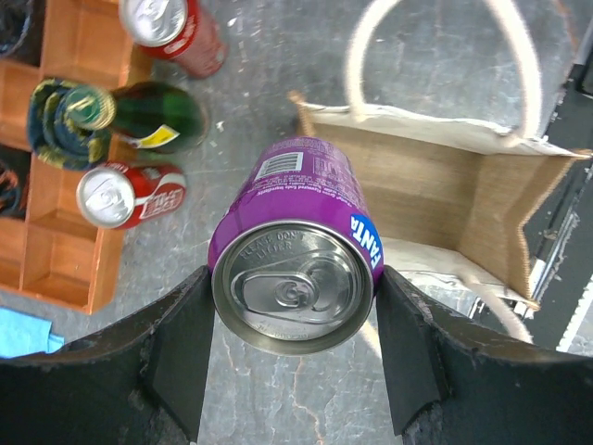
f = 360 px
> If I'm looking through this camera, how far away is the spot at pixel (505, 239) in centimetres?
29.2cm.
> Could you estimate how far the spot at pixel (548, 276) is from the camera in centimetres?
42.2cm.
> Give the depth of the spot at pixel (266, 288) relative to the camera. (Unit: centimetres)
12.7cm.
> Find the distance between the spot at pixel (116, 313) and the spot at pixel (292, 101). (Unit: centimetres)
35.2cm.
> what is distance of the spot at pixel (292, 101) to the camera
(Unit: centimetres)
40.4cm.
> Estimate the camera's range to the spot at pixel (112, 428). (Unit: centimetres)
6.5cm.
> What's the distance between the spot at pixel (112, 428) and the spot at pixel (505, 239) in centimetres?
30.3cm.
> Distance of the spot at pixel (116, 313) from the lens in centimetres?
47.1cm.
